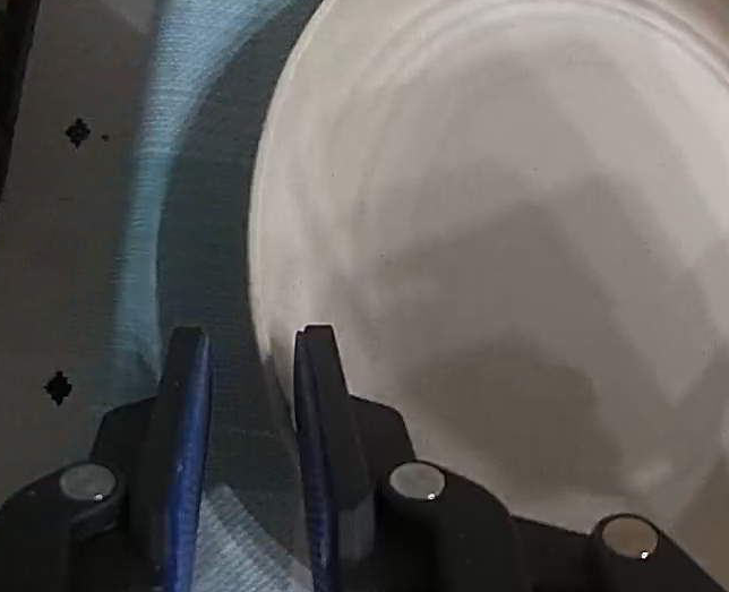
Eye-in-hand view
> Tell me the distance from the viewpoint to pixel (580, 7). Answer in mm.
179
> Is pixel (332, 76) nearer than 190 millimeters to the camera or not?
Yes
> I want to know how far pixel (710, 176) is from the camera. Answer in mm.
184
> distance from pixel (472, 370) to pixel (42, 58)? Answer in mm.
572
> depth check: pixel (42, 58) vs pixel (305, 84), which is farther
pixel (42, 58)
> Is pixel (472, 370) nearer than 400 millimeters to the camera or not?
Yes
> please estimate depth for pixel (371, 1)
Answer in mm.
151
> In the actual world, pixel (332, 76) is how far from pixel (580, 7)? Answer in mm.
82
